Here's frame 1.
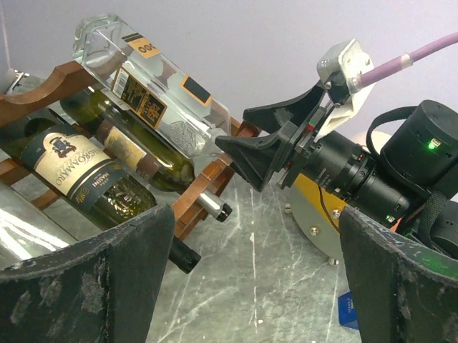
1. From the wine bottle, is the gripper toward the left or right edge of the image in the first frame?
Right
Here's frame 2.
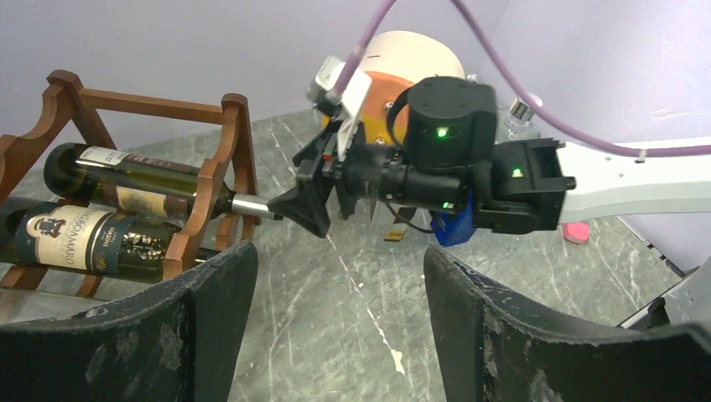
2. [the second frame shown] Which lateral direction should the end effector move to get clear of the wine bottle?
Right
